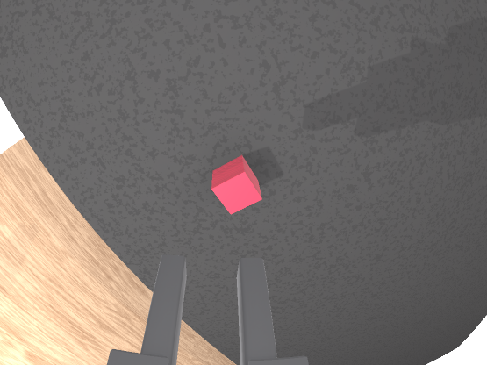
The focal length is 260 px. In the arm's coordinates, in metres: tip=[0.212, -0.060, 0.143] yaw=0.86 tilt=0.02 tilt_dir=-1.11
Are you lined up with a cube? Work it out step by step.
Cube: at (236, 185)
Going straight down, the gripper lands at: (216, 161)
Offset right in the picture ≈ 0.017 m
Offset up in the picture ≈ -0.005 m
Picture right, in the arm's axes = (cos(yaw), sin(yaw)) = (cos(0.86), sin(0.86)) = (0.652, 0.758)
Picture up, in the arm's axes = (-sin(yaw), cos(yaw)) = (-0.758, 0.652)
Move = offset right × picture right + offset up × picture up = 0.017 × (0.652, 0.758) + (-0.005) × (-0.758, 0.652) = (0.015, 0.010) m
Target = tip + move = (0.212, -0.060) + (0.015, 0.010) = (0.227, -0.050) m
Distance to move = √(0.015² + 0.010²) = 0.018 m
Lined up (within 0.02 m)? 0.018 < 0.02, so yes
